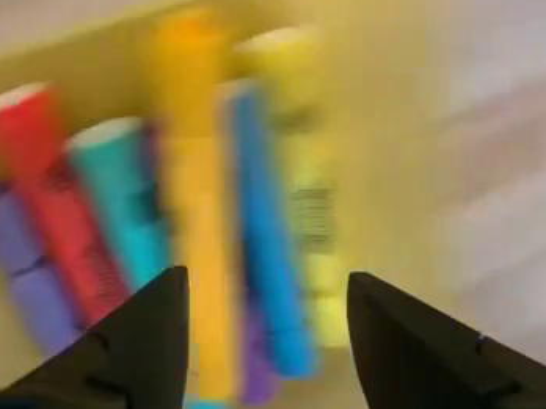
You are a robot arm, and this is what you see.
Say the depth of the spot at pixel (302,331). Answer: 18.6 cm
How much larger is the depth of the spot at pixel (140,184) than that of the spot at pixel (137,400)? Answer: 7.9 cm
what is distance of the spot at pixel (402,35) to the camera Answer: 16.8 cm
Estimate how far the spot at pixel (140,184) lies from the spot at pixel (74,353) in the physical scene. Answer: 8.1 cm
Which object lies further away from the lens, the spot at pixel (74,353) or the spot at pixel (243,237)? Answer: the spot at pixel (243,237)
